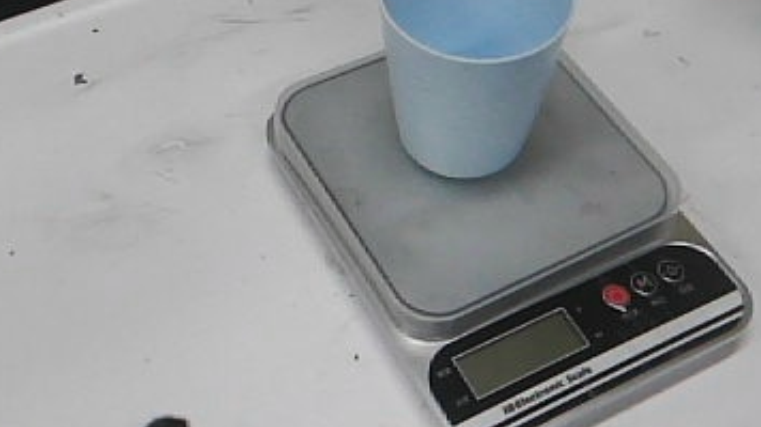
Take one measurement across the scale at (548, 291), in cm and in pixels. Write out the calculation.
True size ≈ 14.4 cm
Edges: (369, 304), (641, 139)
Size in pixels = sqrt((641 - 369)^2 + (304 - 139)^2) = 318 px
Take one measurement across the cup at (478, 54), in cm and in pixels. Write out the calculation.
True size ≈ 6.4 cm
Edges: (387, 54), (556, 54)
Size in pixels = 556 - 387 = 169 px
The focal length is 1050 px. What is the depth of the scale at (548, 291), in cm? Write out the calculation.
Depth = focal length * true size / size in pixels = 1050 * 14.4 / 318 = 47.5 cm
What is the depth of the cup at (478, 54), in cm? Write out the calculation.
Depth = focal length * true size / size in pixels = 1050 * 6.4 / 169 = 39.8 cm
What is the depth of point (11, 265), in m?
0.466
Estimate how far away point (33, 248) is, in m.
0.471
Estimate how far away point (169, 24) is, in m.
0.558
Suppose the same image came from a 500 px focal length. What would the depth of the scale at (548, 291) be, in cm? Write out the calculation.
Depth = focal length * true size / size in pixels = 500 * 14.4 / 318 = 22.6 cm
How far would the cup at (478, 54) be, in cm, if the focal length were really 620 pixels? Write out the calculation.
Depth = focal length * true size / size in pixels = 620 * 6.4 / 169 = 23.5 cm
